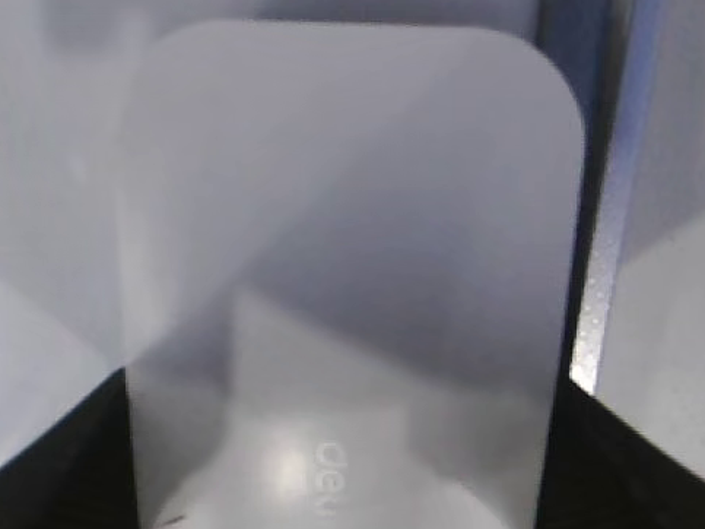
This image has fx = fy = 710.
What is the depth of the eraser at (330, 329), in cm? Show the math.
Real span: about 5.4 cm
Endpoints: (170, 329), (561, 329)
Span in the image = 561 - 170 = 391 px
Distance from the camera = focal length * real span / span in the image = 710 * 5.4 / 391 = 9.8 cm
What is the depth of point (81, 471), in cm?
8.7
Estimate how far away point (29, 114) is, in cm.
13.2
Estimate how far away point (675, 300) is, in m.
0.137
